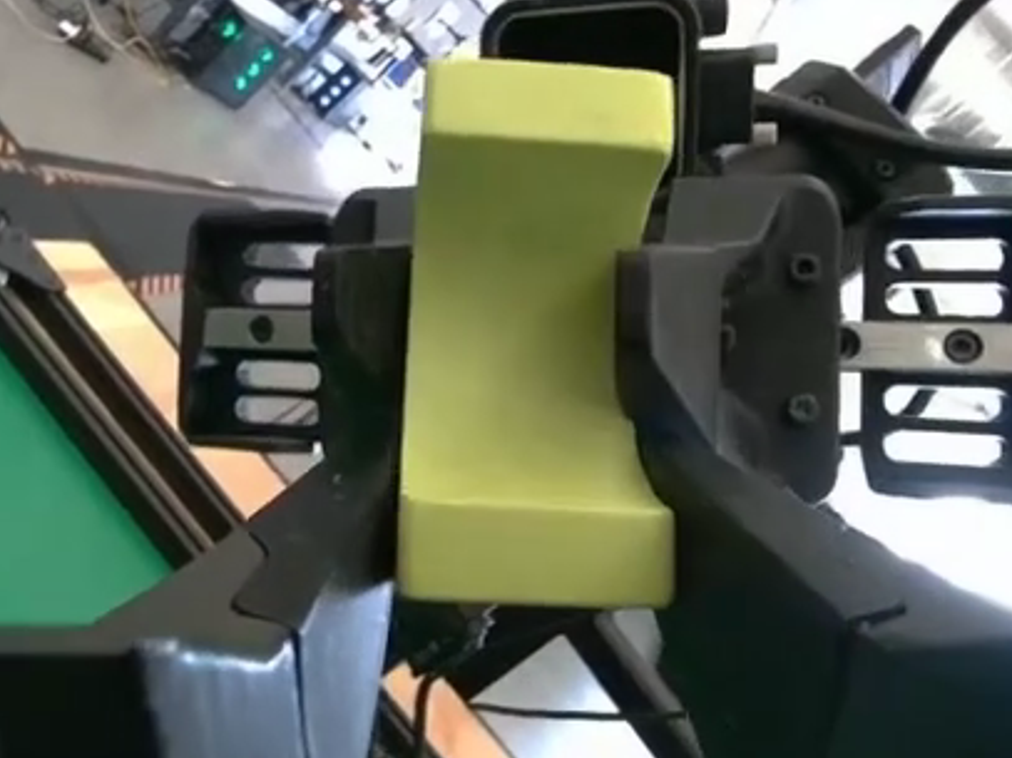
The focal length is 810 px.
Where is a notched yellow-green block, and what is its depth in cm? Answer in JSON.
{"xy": [535, 520], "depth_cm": 8.4}
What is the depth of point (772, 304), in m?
0.15
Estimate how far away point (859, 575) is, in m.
0.07
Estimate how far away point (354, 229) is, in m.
0.17
